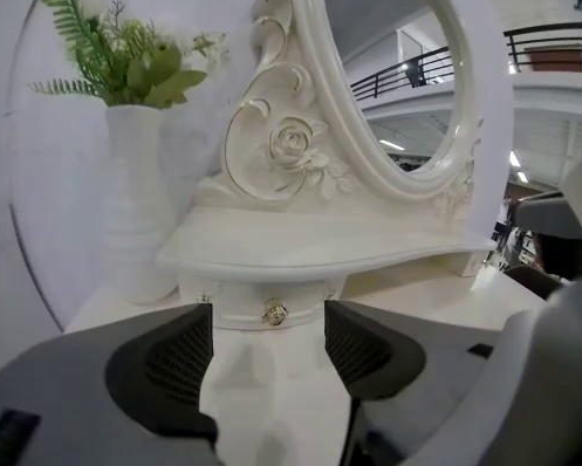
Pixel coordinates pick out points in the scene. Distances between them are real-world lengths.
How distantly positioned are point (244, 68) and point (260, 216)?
0.214m

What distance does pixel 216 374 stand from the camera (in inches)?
5.22

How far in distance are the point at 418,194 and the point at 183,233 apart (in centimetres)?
40.8

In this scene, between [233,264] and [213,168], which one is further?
[213,168]

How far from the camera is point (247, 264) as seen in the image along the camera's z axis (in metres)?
0.126

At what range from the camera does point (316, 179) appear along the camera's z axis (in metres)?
0.254

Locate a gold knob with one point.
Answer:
(274, 313)

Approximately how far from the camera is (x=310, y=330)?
0.637 feet

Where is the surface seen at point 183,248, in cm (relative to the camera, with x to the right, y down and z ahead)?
(-8.7, 1.5, 12.9)

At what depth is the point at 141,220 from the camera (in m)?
0.128

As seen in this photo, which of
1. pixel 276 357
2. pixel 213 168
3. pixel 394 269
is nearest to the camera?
pixel 276 357

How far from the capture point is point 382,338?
0.054 m

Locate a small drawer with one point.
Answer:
(240,317)

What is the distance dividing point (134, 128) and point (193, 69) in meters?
0.110

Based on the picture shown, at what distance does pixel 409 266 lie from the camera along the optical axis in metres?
0.361

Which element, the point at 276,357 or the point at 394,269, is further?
the point at 394,269

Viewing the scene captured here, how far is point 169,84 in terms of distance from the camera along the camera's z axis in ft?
0.334

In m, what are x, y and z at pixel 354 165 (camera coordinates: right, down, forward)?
(0.100, -0.103, 0.259)

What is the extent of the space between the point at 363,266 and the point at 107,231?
245mm
